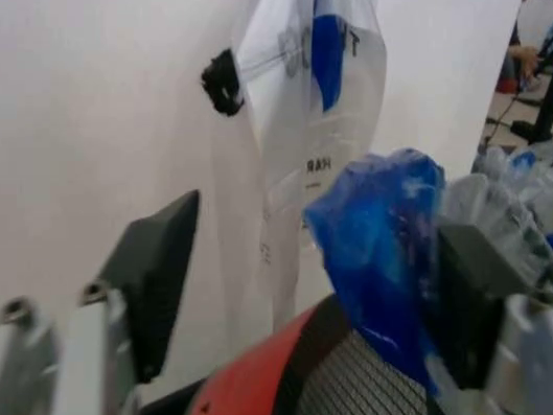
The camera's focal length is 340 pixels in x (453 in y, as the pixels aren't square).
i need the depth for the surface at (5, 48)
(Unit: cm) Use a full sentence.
Measured from the camera, the surface at (5, 48) is 27.7 cm away.
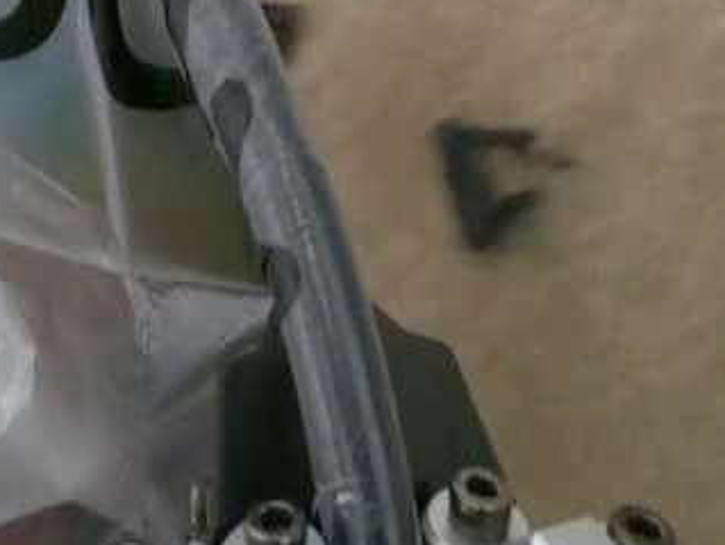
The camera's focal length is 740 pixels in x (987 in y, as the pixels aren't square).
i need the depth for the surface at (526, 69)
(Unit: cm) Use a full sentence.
Measured from the camera, the surface at (526, 69) is 40.0 cm away.
